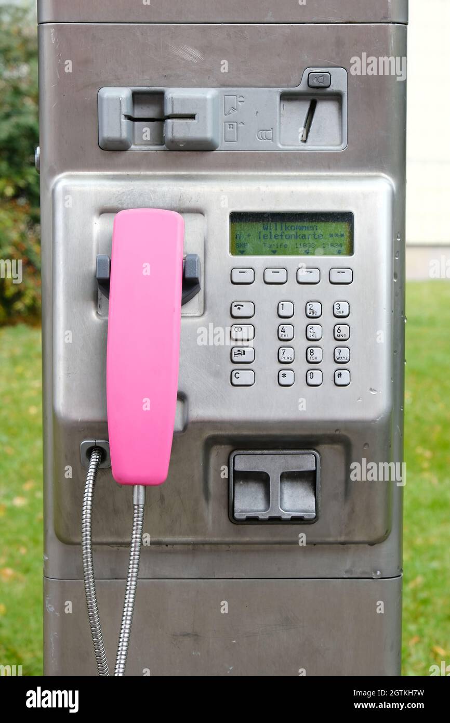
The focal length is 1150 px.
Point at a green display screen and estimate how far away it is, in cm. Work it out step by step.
Pixel: (290, 234)
Edges: (229, 234), (353, 234)
Apparent size = 353 − 229 = 124 px
True size ≈ 10.2 cm
Depth = focal length × true size ÷ apparent size = 1150 × 10.2 ÷ 124 = 94.6 cm
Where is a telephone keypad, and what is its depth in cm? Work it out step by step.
Pixel: (288, 331)
Edges: (232, 317), (347, 339)
Apparent size = √((347 − 232)² + (339 − 317)²) = 117 px
True size ≈ 9.7 cm
Depth = focal length × true size ÷ apparent size = 1150 × 9.7 ÷ 117 = 95.3 cm
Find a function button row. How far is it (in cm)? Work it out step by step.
Pixel: (283, 275)
Edges: (231, 275), (353, 275)
Apparent size = 353 − 231 = 122 px
True size ≈ 10.0 cm
Depth = focal length × true size ÷ apparent size = 1150 × 10.0 ÷ 122 = 94.3 cm
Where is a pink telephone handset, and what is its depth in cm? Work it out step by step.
Pixel: (143, 343)
Edges: (139, 483), (149, 210)
Apparent size = √((149 − 139)² + (483 − 210)²) = 273 px
True size ≈ 21.7 cm
Depth = focal length × true size ÷ apparent size = 1150 × 21.7 ÷ 273 = 91.4 cm
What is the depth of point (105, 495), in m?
0.960
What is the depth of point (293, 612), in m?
0.983
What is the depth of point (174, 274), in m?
0.915
